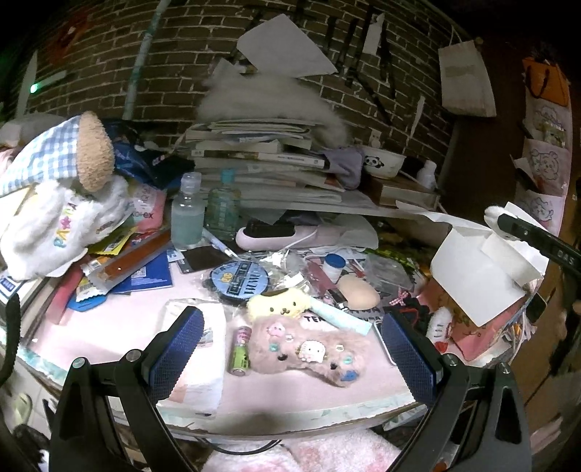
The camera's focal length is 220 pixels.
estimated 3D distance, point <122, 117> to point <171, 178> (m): 0.468
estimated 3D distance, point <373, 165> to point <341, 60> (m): 0.438
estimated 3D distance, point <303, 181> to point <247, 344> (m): 0.294
